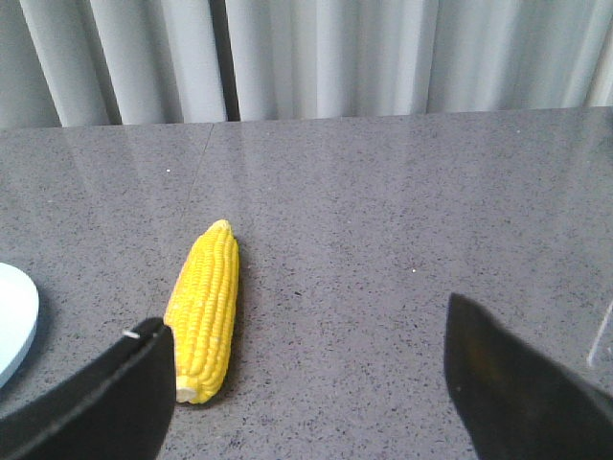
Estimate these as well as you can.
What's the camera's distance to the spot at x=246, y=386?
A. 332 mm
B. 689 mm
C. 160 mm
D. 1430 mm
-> A
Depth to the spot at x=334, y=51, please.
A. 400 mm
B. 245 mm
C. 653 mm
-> C
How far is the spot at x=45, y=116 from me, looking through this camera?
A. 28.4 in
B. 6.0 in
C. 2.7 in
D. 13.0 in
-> A
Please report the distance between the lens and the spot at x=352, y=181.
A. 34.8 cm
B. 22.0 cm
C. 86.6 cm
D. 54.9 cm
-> D
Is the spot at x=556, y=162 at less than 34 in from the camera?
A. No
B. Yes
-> B
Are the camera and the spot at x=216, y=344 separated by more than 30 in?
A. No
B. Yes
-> A
